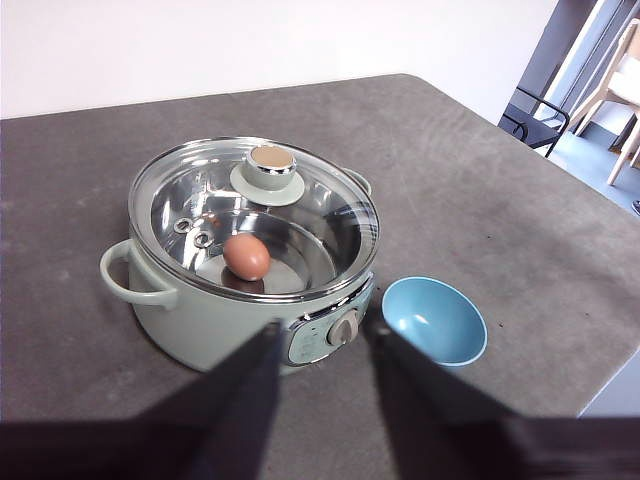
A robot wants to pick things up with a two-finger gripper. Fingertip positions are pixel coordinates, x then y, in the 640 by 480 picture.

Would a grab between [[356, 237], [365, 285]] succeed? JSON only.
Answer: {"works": false, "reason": "too_narrow"}

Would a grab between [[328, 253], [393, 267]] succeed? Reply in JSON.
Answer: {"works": true}

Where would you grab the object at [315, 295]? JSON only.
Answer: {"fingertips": [[225, 256], [249, 203]]}

